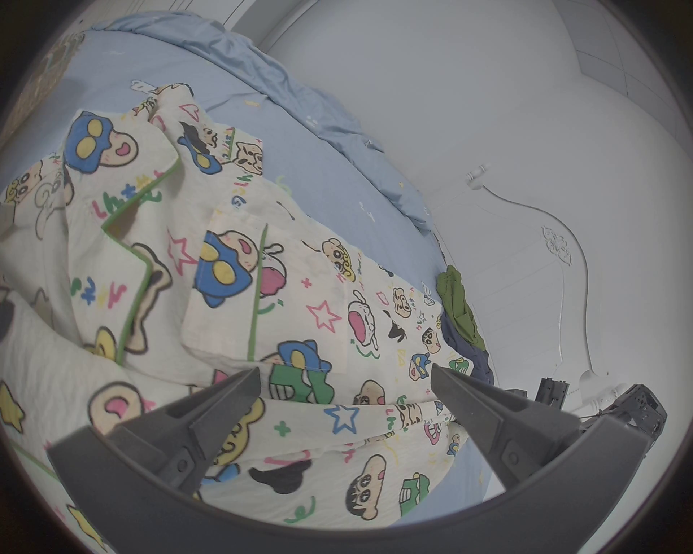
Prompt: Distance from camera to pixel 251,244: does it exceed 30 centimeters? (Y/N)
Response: N

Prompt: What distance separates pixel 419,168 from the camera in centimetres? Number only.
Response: 148.7

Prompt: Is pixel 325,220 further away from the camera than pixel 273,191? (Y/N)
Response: Y

